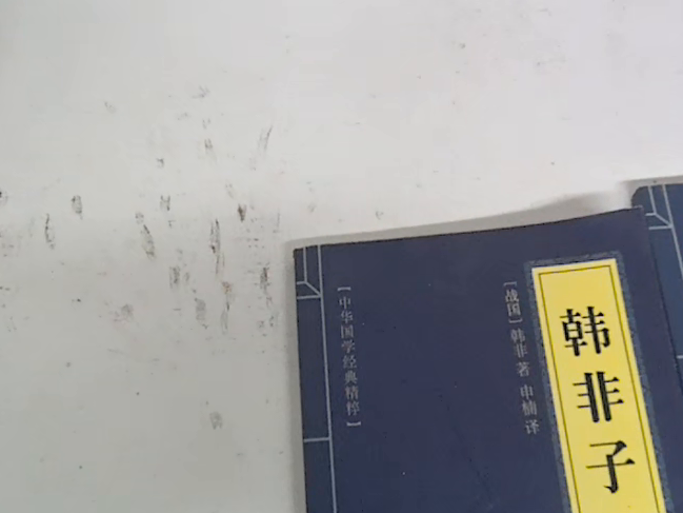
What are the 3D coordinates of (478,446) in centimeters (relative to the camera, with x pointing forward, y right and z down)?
(23.2, 4.6, 6.0)

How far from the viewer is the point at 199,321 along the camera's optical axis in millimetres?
260

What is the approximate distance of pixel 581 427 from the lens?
23.2cm

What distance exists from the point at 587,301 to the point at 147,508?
0.166 metres

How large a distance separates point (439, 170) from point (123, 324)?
0.443 ft

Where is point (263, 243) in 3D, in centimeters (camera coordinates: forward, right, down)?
(27.5, -3.0, -0.4)

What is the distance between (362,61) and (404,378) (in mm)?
138

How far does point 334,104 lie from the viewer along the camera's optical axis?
303mm

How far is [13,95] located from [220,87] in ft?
0.281

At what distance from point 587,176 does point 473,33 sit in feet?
0.264

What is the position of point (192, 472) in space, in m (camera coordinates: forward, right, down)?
(0.236, -0.050, 0.069)

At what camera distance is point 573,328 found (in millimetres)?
247

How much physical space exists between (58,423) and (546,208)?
19.8cm

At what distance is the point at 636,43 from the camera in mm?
317

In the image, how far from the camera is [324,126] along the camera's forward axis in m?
0.298

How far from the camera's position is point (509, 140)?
0.295 m

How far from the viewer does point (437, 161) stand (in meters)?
0.291

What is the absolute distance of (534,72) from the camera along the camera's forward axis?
12.20 inches
